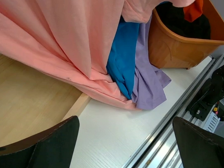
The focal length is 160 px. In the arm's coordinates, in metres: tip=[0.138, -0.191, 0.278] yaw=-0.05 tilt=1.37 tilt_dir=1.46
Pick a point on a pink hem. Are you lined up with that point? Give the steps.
Pink hem: at (107, 96)
Going straight down, the gripper lands at: (92, 161)
Offset right in the picture ≈ 0.012 m
Offset up in the picture ≈ 0.143 m
Picture right, in the arm's axes = (cos(yaw), sin(yaw)) = (cos(-0.05), sin(-0.05)) = (0.999, -0.050)
Picture up, in the arm's axes = (-sin(yaw), cos(yaw)) = (0.050, 0.999)
Move = offset right · picture right + offset up · picture up = 0.012 · (0.999, -0.050) + 0.143 · (0.050, 0.999) = (0.019, 0.142) m
New position = tip + move = (0.138, -0.191) + (0.019, 0.142) = (0.157, -0.049) m
Distance to move = √(0.019² + 0.142²) = 0.143 m
Lined up (within 0.02 m)? 0.143 ≥ 0.02, so no
